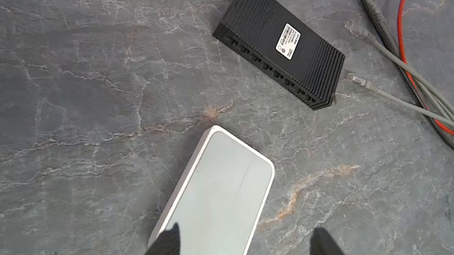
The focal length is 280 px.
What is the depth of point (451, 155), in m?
0.398
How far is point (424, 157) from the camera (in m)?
0.370
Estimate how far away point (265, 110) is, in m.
0.285
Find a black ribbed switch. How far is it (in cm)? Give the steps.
Pixel: (260, 29)
Edge pixels: (229, 5), (337, 84)
Span in the image = √((337 − 229)² + (84 − 5)²) = 134 px
Real span ≈ 13.8 cm
Distance from the camera = focal length × real span ÷ span in the image = 280 × 13.8 ÷ 134 = 28.8 cm
